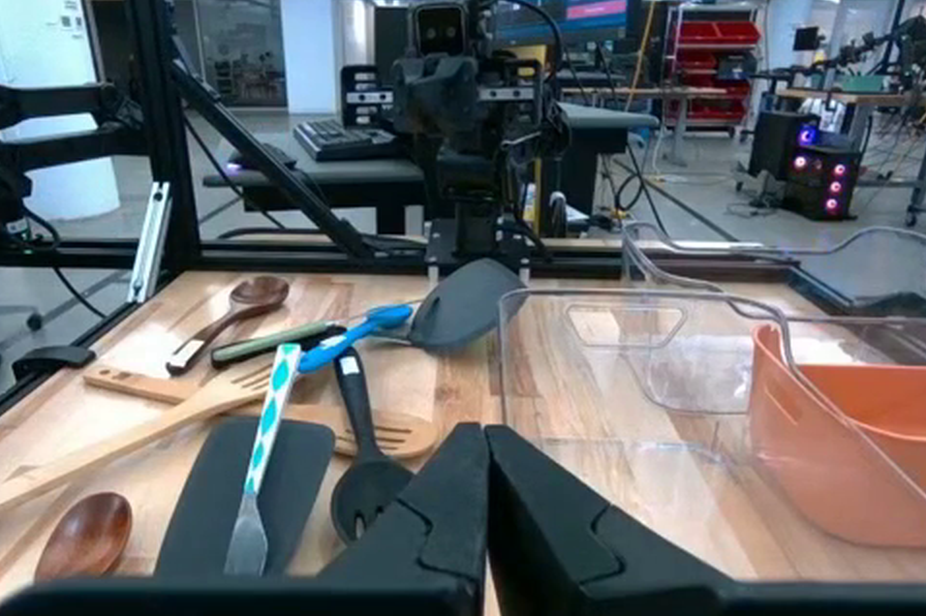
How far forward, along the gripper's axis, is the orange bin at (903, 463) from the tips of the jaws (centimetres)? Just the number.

16.8

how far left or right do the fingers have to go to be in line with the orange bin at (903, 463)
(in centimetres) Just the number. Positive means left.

-22.1

